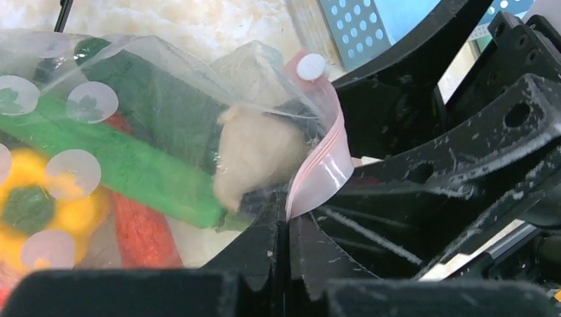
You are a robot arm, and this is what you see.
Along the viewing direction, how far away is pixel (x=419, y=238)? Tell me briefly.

Looking through the camera, pixel (x=419, y=238) is about 0.147 metres away.

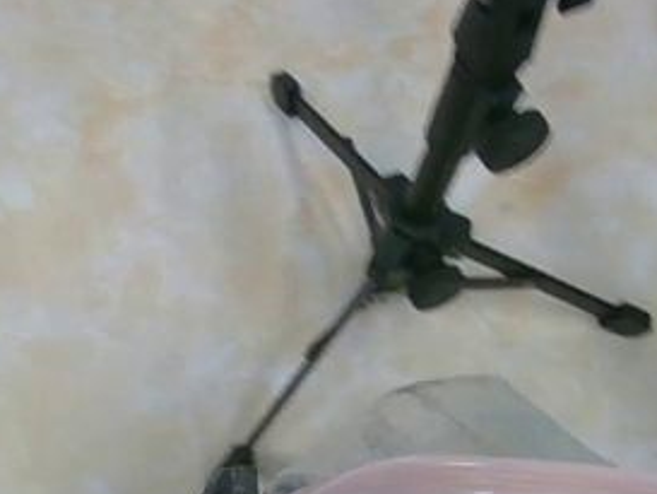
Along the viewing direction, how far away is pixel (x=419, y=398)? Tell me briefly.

Looking through the camera, pixel (x=419, y=398) is about 0.424 metres away.

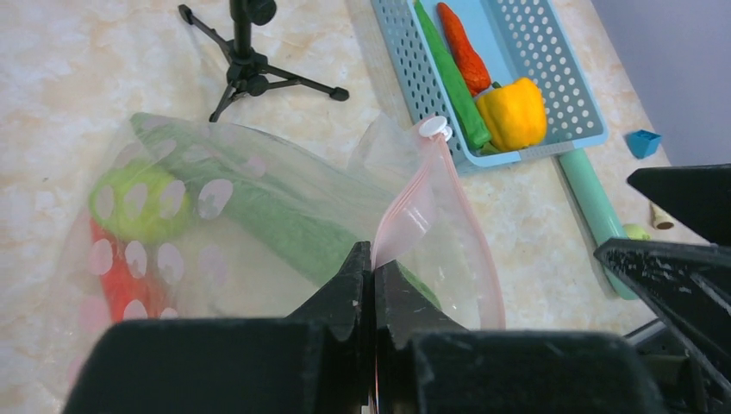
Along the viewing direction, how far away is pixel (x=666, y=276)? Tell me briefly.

Looking through the camera, pixel (x=666, y=276) is about 0.165 metres away.

